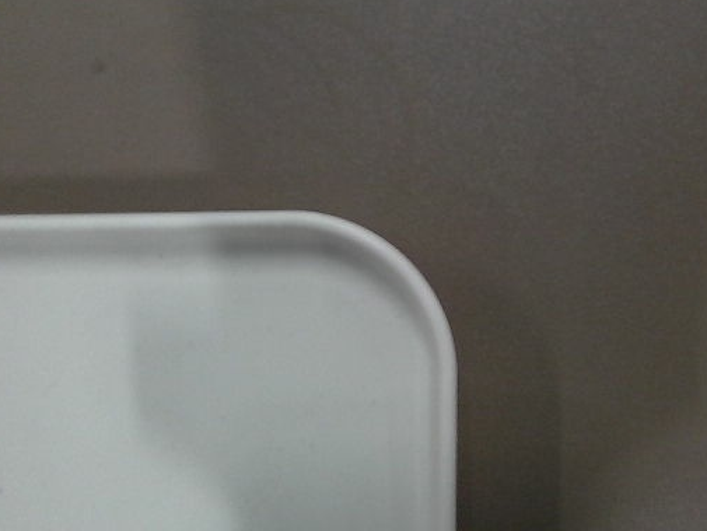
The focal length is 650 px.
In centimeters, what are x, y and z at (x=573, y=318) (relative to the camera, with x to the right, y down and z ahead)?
(5.0, 1.2, 14.5)

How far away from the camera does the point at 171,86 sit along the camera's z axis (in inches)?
6.04

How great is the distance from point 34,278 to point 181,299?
37 millimetres

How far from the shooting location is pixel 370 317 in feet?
0.498

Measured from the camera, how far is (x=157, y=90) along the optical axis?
0.506 ft

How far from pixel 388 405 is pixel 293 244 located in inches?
1.74

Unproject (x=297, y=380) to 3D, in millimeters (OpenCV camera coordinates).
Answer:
(-13, 27, 155)

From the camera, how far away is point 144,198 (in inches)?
6.20

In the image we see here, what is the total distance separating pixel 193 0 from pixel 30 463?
0.390ft

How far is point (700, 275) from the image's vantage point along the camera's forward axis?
0.458ft

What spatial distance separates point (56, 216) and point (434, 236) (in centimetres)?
9.1

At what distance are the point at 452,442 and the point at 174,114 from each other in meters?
0.101

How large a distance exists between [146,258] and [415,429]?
7.6 centimetres

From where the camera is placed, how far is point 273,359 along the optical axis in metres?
0.155

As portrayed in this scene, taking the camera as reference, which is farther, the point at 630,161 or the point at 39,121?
the point at 39,121

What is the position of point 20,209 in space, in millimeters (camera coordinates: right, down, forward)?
(-81, -14, 163)

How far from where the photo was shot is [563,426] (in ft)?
0.487

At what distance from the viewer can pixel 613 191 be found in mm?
141

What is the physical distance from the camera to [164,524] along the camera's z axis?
161 mm

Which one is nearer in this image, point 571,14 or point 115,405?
point 571,14
